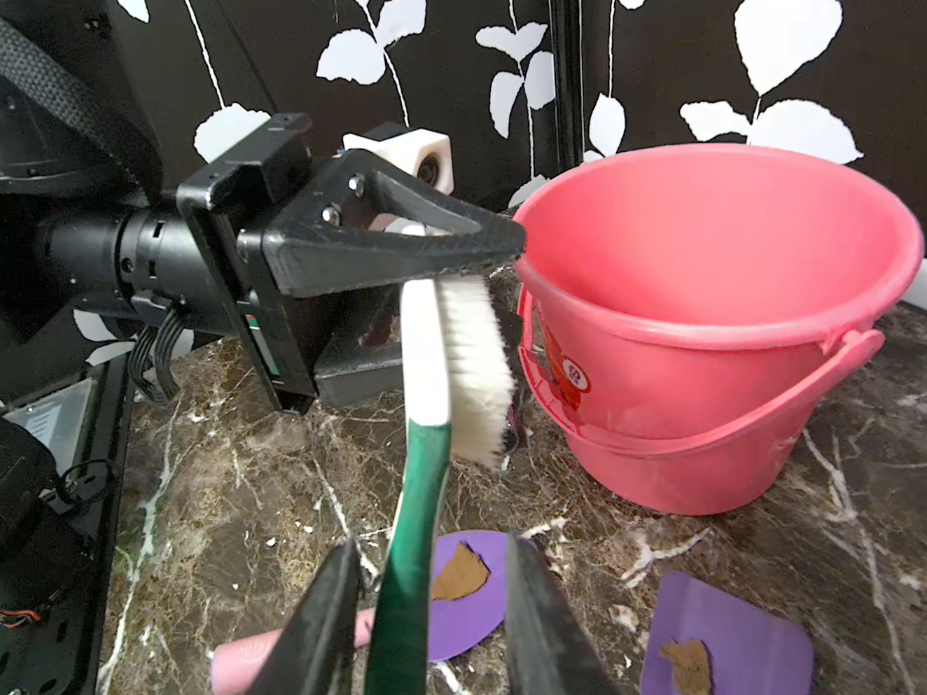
Operator: From the green-handled white-bristled brush at pixel [455, 367], how far is the pink bucket at pixel [717, 266]? No need to be exact.
Robot: ~0.32m.
Operator: Can you see whether the pink bucket or the green-handled white-bristled brush is farther from the camera?
Robot: The pink bucket.
Operator: Can the hand, opened 0.5m, get around the pink bucket?
Robot: Yes.
